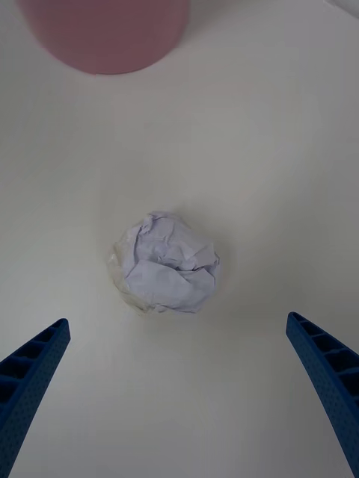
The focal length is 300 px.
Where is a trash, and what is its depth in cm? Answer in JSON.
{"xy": [167, 261], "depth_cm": 16.6}
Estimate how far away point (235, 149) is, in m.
0.25
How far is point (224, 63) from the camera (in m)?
0.26
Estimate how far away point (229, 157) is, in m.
0.25
